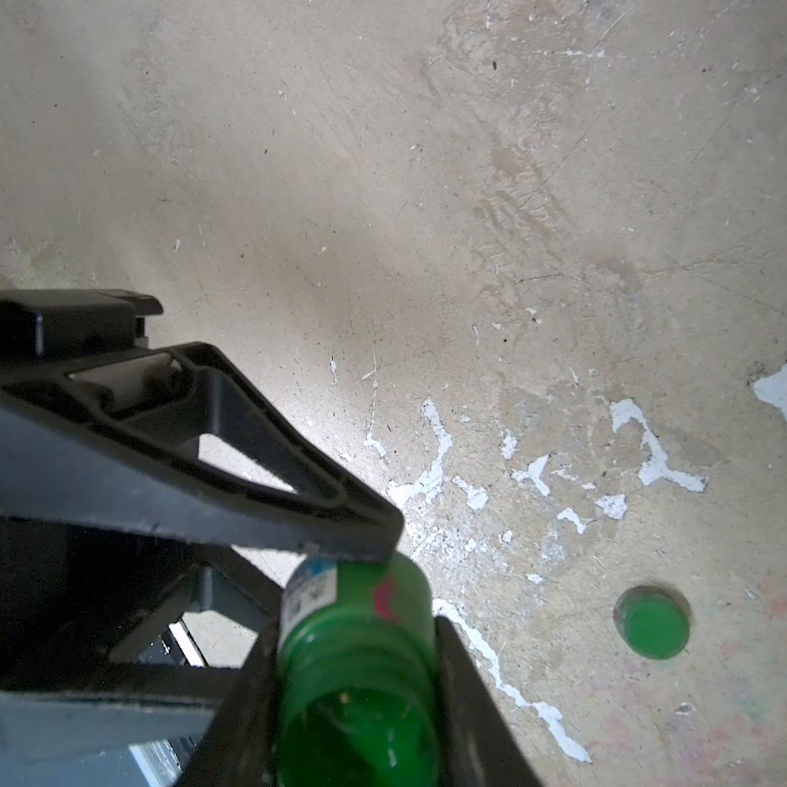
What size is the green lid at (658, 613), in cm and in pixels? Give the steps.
True span: about 3.4 cm
Opposite edges: (633, 649), (672, 595)
Apparent span = sqrt((672 - 633)^2 + (649 - 595)^2) = 67 px
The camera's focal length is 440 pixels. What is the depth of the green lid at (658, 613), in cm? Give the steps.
Depth = focal length * true span / apparent span = 440 * 3.4 / 67 = 22.3 cm
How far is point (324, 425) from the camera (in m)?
0.285
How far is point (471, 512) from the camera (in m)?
0.267
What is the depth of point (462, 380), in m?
0.264
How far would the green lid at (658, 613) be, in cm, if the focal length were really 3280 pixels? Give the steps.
Depth = focal length * true span / apparent span = 3280 * 3.4 / 67 = 166.4 cm
